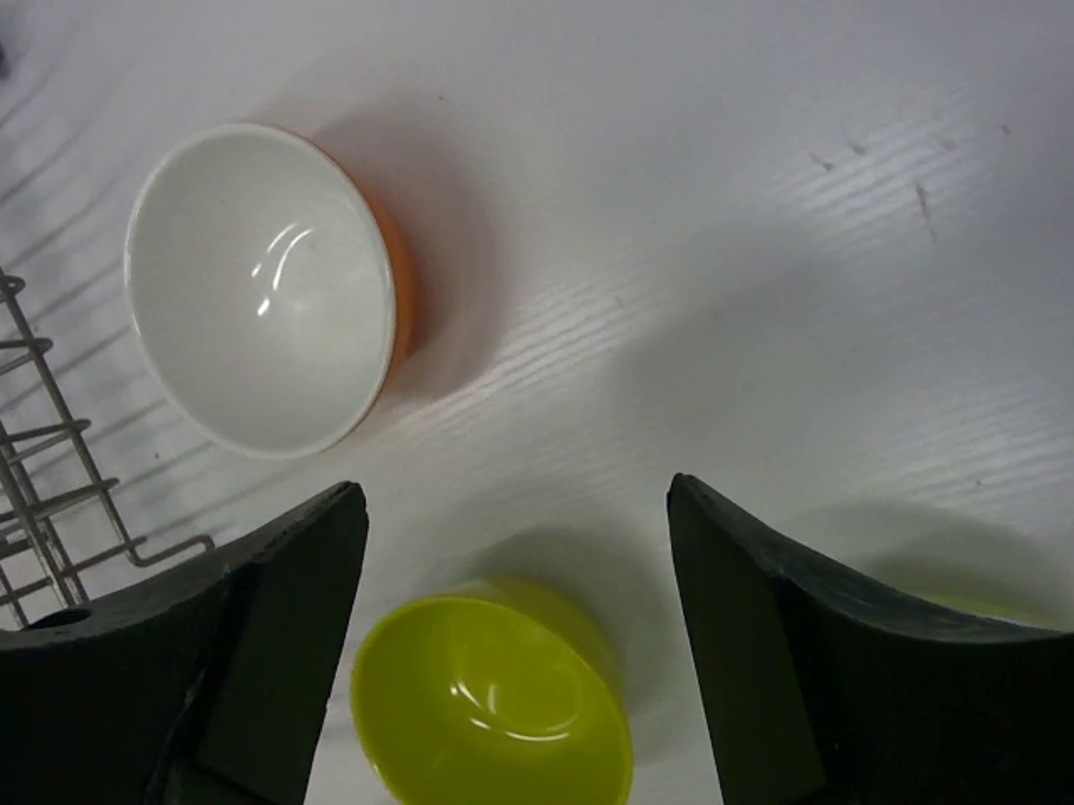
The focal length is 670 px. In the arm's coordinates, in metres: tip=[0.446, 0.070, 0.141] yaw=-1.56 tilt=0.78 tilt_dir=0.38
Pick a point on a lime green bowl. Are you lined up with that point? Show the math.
Lime green bowl: pixel (487, 683)
Going straight down, the gripper lands at: (627, 412)
Gap right in the image ≈ -0.063 m
Gap up in the image ≈ -0.126 m
Image right, in the arm's axes = (cos(yaw), sin(yaw)) = (cos(-1.56), sin(-1.56)) = (0.011, -1.000)
Image up, in the arm's axes = (-sin(yaw), cos(yaw)) = (1.000, 0.011)
Move = gap right * image right + gap up * image up = -0.063 * (0.011, -1.000) + (-0.126) * (1.000, 0.011) = (-0.127, 0.062) m
Goal = tip + move = (0.446, 0.070) + (-0.127, 0.062) = (0.319, 0.132) m
Length of the move = sqrt((-0.127)^2 + 0.062^2) = 0.141 m
Lined up (within 0.02 m)? 0.141 >= 0.02, so no
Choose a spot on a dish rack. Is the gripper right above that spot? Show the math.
Dish rack: pixel (27, 524)
Going straight down, the gripper lands at: (627, 412)
Gap right in the image ≈ -0.214 m
Gap up in the image ≈ -0.039 m
Image right, in the arm's axes = (cos(yaw), sin(yaw)) = (cos(-1.56), sin(-1.56)) = (0.011, -1.000)
Image up, in the arm's axes = (-sin(yaw), cos(yaw)) = (1.000, 0.011)
Move = gap right * image right + gap up * image up = -0.214 * (0.011, -1.000) + (-0.039) * (1.000, 0.011) = (-0.041, 0.214) m
Goal = tip + move = (0.446, 0.070) + (-0.041, 0.214) = (0.405, 0.284) m
Length of the move = sqrt((-0.041)^2 + 0.214^2) = 0.218 m
Lined up (within 0.02 m)? 0.218 >= 0.02, so no
